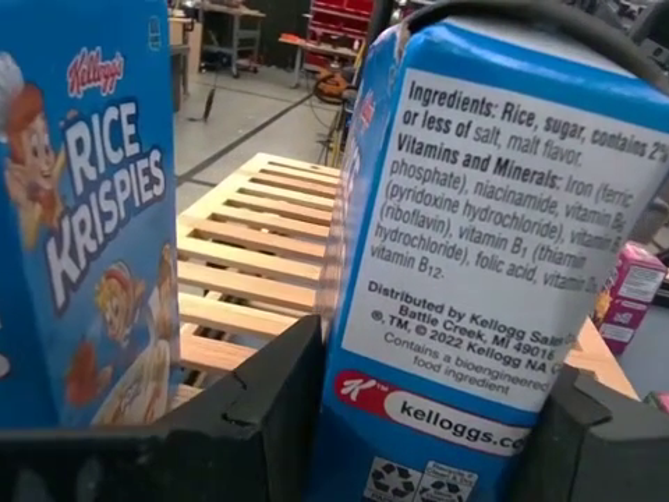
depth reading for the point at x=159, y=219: 12.0 cm
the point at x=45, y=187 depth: 6.9 cm
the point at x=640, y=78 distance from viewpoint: 5.9 cm
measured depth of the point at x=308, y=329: 9.5 cm
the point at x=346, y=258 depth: 7.6 cm
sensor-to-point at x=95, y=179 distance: 8.5 cm
